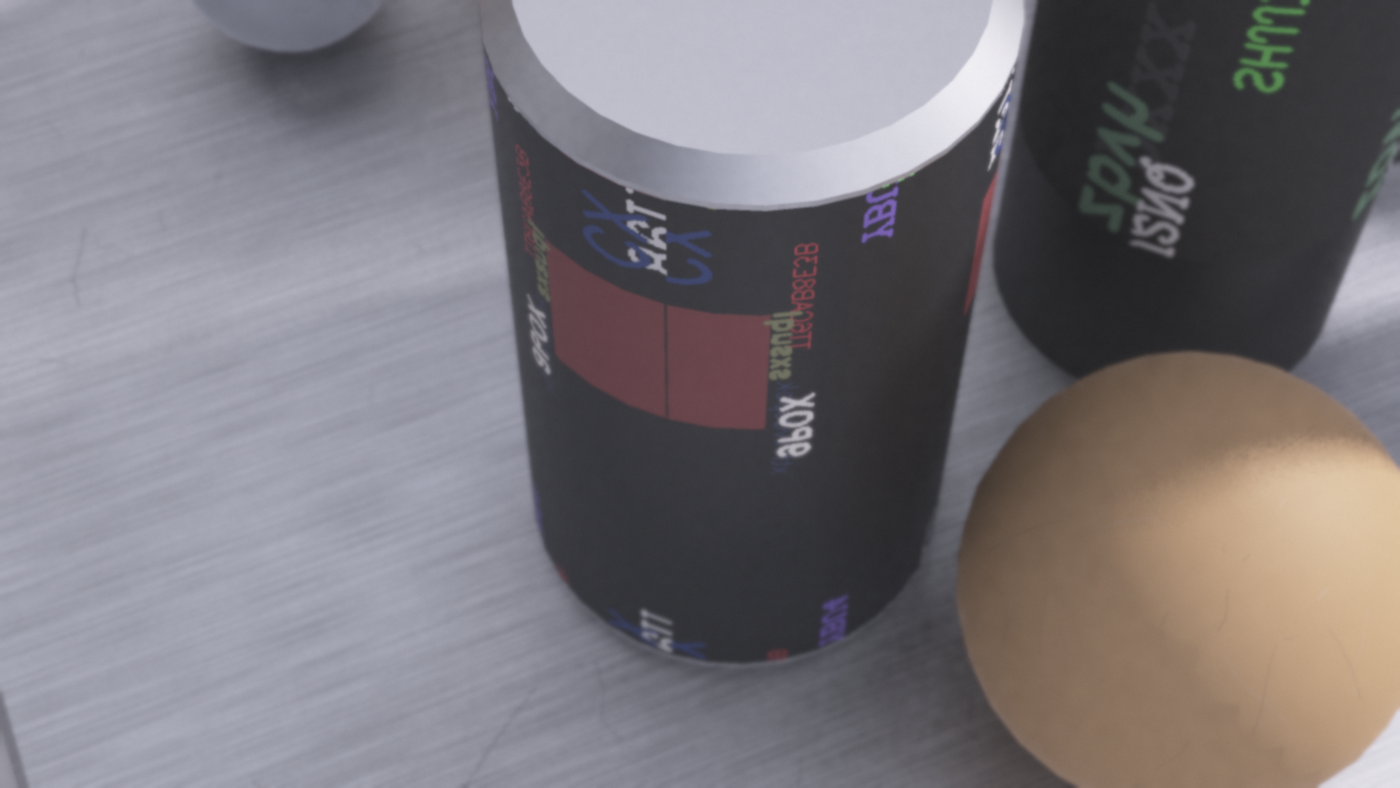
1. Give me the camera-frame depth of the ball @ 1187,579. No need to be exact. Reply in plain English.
From the viewpoint of this photo, the ball @ 1187,579 is 289 millimeters away.
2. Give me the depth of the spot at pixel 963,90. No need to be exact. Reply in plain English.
From the viewpoint of this photo, the spot at pixel 963,90 is 258 millimeters away.
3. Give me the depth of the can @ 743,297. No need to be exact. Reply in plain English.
From the viewpoint of this photo, the can @ 743,297 is 266 millimeters away.
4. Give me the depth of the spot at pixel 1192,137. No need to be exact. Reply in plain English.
From the viewpoint of this photo, the spot at pixel 1192,137 is 324 millimeters away.
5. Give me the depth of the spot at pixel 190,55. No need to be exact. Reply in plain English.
From the viewpoint of this photo, the spot at pixel 190,55 is 423 millimeters away.
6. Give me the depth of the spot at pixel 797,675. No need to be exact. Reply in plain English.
From the viewpoint of this photo, the spot at pixel 797,675 is 350 millimeters away.
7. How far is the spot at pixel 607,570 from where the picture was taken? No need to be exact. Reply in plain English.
In camera coordinates, the spot at pixel 607,570 has a depth of 334 millimeters.
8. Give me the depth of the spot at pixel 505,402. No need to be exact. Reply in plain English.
The z-distance from the camera to the spot at pixel 505,402 is 379 millimeters.
